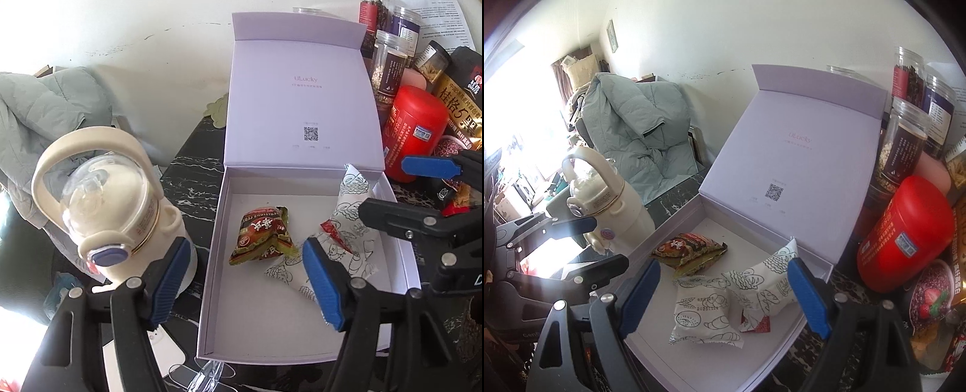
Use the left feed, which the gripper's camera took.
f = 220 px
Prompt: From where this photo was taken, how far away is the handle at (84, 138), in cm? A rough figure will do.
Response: Depth: 9cm.

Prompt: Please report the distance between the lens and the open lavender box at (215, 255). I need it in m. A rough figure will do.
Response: About 0.22m.

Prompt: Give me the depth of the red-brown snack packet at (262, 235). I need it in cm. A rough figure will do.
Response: 21cm, roughly.

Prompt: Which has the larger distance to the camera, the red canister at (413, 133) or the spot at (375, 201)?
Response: The red canister at (413, 133), I'd say.

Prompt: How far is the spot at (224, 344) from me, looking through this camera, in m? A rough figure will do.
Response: 0.19m from the camera.

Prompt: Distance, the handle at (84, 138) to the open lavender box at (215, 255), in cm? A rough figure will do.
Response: ~17cm

